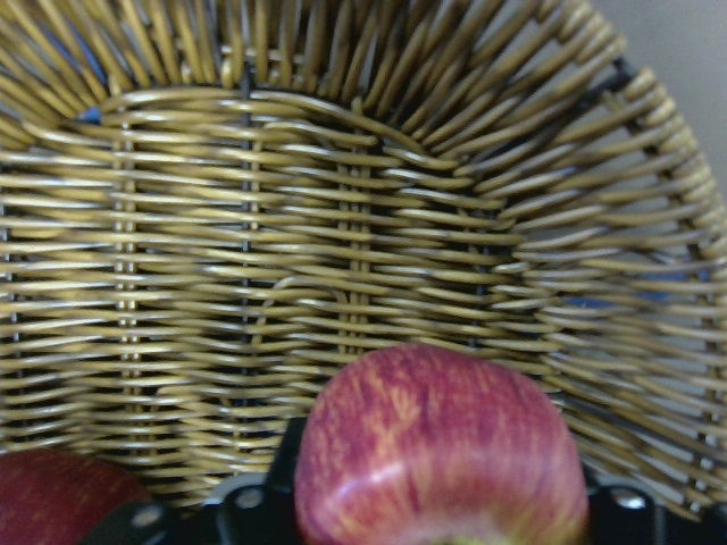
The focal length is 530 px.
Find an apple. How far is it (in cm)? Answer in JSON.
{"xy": [433, 445], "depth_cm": 9.7}
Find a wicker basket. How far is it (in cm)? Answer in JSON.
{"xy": [256, 193], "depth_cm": 14.0}
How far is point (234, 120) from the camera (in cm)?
13.5
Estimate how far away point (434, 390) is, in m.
0.105
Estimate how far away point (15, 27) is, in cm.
11.1
